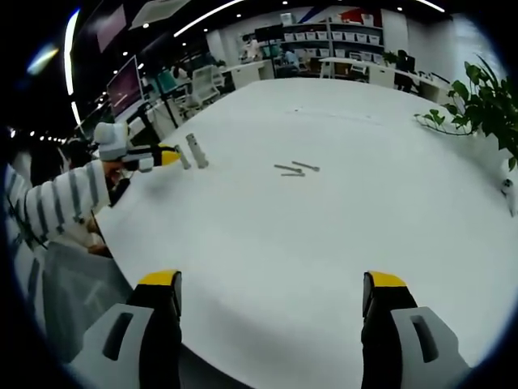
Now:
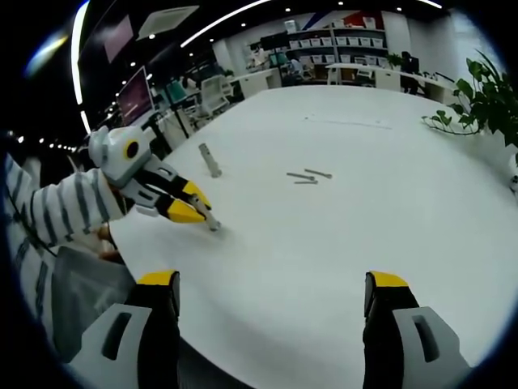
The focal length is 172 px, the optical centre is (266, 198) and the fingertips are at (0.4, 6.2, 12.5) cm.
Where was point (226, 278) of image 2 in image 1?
[216, 271]
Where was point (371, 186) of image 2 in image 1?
[359, 181]
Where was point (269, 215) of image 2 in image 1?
[256, 208]
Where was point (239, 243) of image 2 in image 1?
[228, 236]
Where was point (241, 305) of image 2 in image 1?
[233, 299]
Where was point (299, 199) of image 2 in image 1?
[286, 192]
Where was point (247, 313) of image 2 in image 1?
[239, 307]
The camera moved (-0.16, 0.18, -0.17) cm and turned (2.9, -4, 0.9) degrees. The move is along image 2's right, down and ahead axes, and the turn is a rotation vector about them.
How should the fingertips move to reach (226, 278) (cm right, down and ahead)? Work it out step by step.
Same point in image 1: (216, 271)
Lens distortion: small
Corrected for the turn = (216, 271) rotated by (-2.9, 4, -0.9) degrees = (229, 281)
Parallax in x = 229 − 226 = 3 px, too small to triangulate
Depth ≈ 20.0 cm
Right of the camera ≈ -5.2 cm
Down from the camera ≈ 10.2 cm
Offset = (right, down, depth) − fingertips = (-5.2, 10.2, 20.0) − (0.4, 6.2, 12.5) = (-5.6, 4.0, 7.5) cm
Between the fingers? no
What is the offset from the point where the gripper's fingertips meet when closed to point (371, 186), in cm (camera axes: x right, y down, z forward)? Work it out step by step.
Same point in image 1: (359, 181)
Lens distortion: too large to triangulate
Depth ≈ 24.1 cm
Right of the camera ≈ 16.8 cm
Down from the camera ≈ -1.9 cm
Offset = (right, down, depth) − fingertips = (16.8, -1.9, 24.1) − (0.4, 6.2, 12.5) = (16.4, -8.1, 11.6) cm
Between the fingers? no
